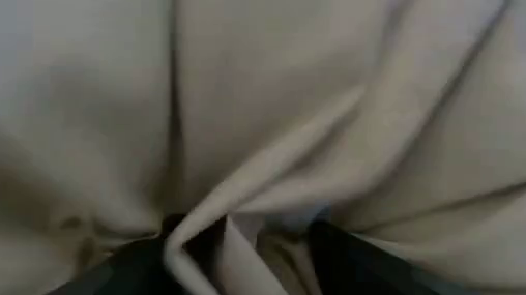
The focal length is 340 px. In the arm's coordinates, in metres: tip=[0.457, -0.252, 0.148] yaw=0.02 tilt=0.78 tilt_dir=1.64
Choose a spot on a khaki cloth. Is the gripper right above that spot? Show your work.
Khaki cloth: pixel (226, 124)
Spot straight below the gripper: (248, 244)
Gap right in the picture ≈ -0.006 m
Gap up in the picture ≈ 0.030 m
Picture right, in the arm's axes = (cos(yaw), sin(yaw)) = (cos(0.02), sin(0.02)) = (1.000, 0.020)
Picture up, in the arm's axes = (-sin(yaw), cos(yaw)) = (-0.020, 1.000)
Move = gap right * picture right + gap up * picture up = -0.006 * (1.000, 0.020) + 0.030 * (-0.020, 1.000) = (-0.007, 0.030) m
New position = tip + move = (0.457, -0.252) + (-0.007, 0.030) = (0.450, -0.222) m
Distance to move = sqrt((-0.007)^2 + 0.030^2) = 0.031 m
Lined up (within 0.02 m)? 0.031 >= 0.02, so no
